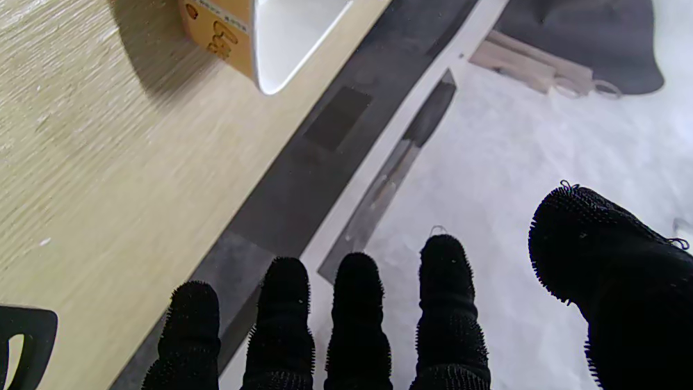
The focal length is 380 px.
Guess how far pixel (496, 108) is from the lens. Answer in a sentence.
The camera sees pixel (496, 108) at a depth of 0.604 meters.

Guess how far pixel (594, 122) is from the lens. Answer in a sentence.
The camera sees pixel (594, 122) at a depth of 0.606 meters.

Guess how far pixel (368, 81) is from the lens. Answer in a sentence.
The camera sees pixel (368, 81) at a depth of 0.605 meters.

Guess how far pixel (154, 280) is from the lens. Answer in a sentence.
The camera sees pixel (154, 280) at a depth of 0.354 meters.

